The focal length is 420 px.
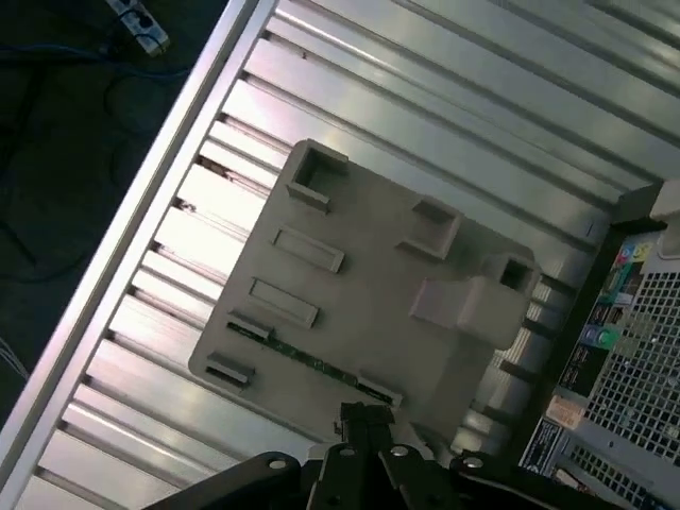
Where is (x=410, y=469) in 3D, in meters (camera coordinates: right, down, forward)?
(0.019, 0.053, 0.107)

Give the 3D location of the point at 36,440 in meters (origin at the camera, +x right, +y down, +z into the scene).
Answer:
(-0.238, 0.142, 0.329)

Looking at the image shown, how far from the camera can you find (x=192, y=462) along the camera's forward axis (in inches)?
13.11

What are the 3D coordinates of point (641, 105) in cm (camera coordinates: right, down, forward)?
(25.9, -13.3, 35.6)

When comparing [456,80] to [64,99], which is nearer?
[456,80]

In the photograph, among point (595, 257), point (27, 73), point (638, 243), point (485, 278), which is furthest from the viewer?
point (27, 73)

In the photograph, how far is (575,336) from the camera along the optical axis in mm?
329

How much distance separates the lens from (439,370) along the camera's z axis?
335 millimetres

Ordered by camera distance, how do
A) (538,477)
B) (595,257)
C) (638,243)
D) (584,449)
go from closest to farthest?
1. (538,477)
2. (584,449)
3. (638,243)
4. (595,257)

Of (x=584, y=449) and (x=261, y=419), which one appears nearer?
(x=584, y=449)

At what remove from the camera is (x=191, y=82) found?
344 mm

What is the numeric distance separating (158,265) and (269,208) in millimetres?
101

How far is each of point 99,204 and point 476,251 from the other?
113.0cm

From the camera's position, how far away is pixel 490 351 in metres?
0.338

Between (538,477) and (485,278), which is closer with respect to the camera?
(538,477)

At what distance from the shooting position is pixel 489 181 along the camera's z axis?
1.144 feet

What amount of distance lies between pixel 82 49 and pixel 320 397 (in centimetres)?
124.6

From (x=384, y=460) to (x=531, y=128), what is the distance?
328 mm

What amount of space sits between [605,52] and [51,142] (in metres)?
1.310

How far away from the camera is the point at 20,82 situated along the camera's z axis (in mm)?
1123

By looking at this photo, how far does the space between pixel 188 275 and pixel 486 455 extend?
279mm

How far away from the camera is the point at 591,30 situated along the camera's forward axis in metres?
0.358

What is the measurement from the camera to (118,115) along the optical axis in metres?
1.165
